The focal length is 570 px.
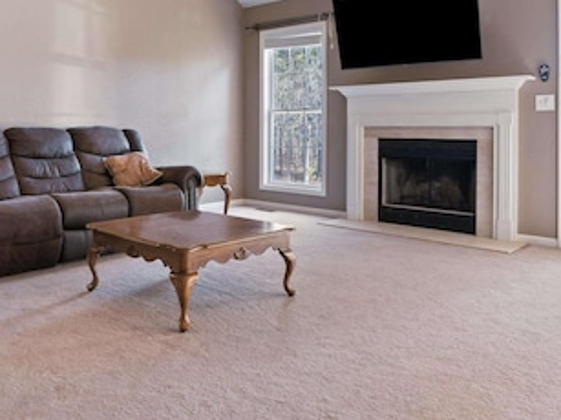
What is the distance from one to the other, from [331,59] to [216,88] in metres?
1.31

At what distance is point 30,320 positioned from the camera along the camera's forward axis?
2717mm

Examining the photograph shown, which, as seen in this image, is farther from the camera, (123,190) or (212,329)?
(123,190)

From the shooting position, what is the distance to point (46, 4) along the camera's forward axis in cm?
452

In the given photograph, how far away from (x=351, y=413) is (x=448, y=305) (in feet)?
4.80

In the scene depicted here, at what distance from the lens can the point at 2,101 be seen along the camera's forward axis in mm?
4302

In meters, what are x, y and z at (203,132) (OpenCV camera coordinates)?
(-0.87, -0.88, 6.29)

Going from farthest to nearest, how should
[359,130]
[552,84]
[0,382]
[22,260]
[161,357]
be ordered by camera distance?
[359,130] > [552,84] > [22,260] > [161,357] > [0,382]

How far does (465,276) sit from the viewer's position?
4.05 metres

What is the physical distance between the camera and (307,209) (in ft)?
21.4

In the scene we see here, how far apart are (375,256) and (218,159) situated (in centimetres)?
261

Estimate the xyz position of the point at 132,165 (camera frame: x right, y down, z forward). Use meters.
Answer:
(-1.27, -0.38, 4.70)

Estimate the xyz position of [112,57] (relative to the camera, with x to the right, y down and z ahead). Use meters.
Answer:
(-1.61, -1.47, 5.16)

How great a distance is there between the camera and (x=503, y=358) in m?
2.69

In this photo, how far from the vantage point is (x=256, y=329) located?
9.22 ft

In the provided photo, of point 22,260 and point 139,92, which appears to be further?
point 139,92

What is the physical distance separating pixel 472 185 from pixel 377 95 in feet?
3.91

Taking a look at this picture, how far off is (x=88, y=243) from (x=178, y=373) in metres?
1.88

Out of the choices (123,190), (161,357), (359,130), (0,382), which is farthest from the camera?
(359,130)

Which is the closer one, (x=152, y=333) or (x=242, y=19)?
(x=152, y=333)

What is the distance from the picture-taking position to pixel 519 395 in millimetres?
2349

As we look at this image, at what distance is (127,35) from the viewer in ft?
17.3

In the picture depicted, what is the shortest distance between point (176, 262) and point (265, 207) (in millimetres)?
4040
